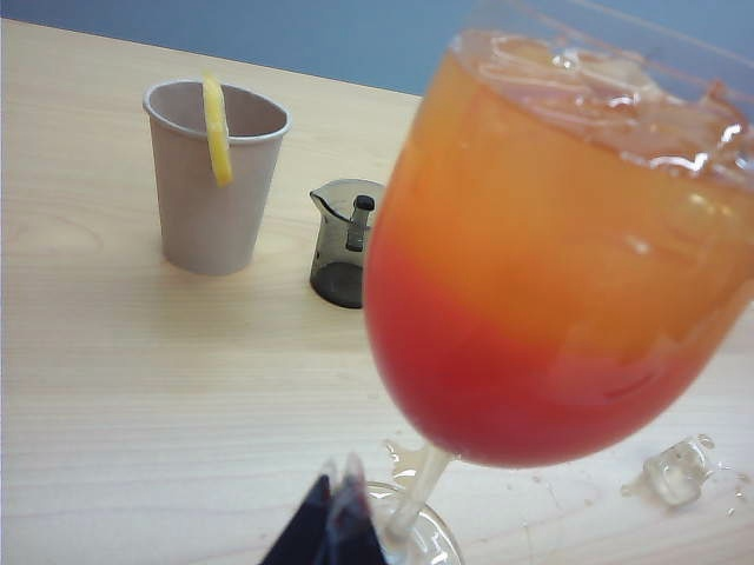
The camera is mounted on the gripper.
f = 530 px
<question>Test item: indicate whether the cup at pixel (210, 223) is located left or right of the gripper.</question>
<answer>left</answer>
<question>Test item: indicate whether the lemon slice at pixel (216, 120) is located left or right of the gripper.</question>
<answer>left</answer>
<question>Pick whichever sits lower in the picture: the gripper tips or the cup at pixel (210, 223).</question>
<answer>the gripper tips</answer>
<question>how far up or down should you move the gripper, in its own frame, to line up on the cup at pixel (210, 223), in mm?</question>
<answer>down by 34</answer>
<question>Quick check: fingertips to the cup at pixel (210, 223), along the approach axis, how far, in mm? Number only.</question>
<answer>208</answer>
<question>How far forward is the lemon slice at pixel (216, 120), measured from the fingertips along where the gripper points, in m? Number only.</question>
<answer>0.172</answer>
